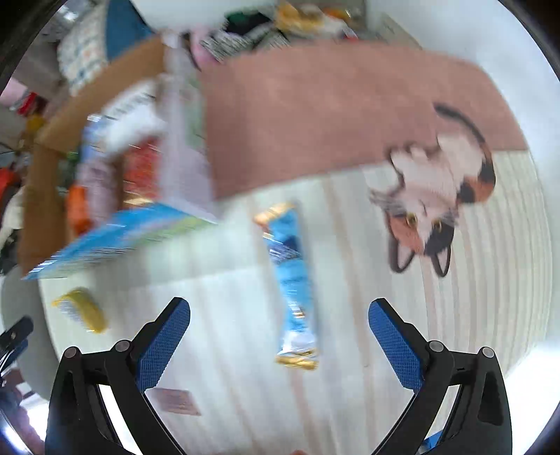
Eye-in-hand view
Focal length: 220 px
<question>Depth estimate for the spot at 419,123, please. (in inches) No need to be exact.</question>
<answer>It's 9 in away.</answer>
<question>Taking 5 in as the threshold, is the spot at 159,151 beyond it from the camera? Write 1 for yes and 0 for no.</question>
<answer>1</answer>
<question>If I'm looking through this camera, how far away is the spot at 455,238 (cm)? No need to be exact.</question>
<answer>21 cm from the camera.</answer>
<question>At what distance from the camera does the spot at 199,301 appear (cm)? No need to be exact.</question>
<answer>It's about 23 cm away.</answer>
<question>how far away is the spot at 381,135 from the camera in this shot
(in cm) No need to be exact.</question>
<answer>23 cm, roughly.</answer>
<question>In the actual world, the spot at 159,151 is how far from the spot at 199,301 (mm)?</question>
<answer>Somewhere around 180 mm.</answer>
